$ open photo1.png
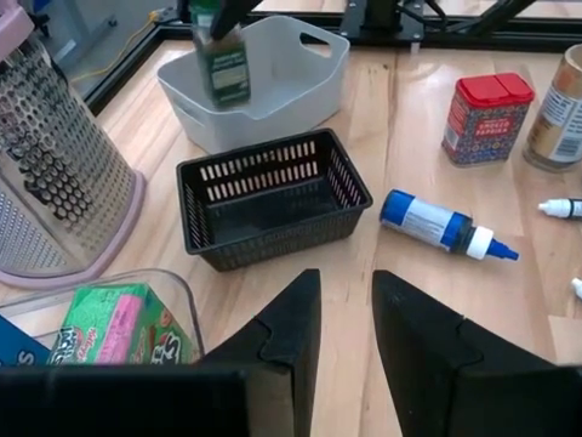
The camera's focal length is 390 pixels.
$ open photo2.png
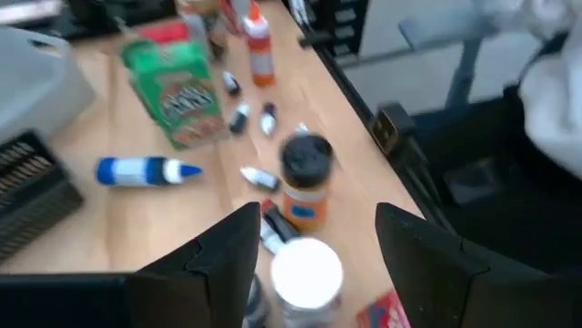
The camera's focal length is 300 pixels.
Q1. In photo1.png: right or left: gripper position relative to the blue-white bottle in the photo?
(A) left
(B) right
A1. (A) left

